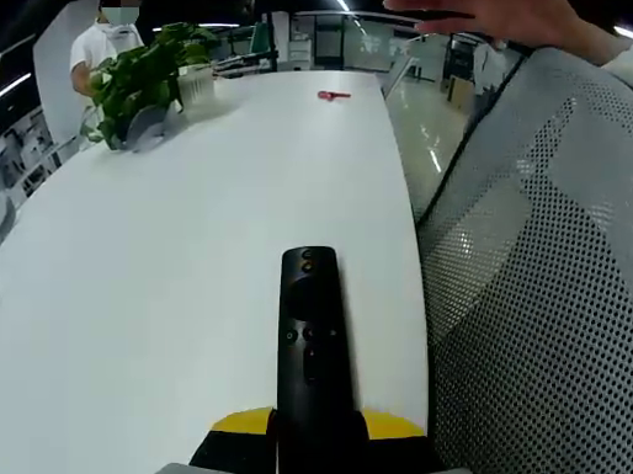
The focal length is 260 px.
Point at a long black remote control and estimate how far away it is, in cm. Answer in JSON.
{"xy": [320, 426], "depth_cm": 9.6}
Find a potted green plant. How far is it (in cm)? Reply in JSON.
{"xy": [139, 86], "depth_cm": 35.0}
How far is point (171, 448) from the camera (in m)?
0.103
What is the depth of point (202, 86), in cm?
45.4
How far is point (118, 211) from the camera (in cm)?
22.9
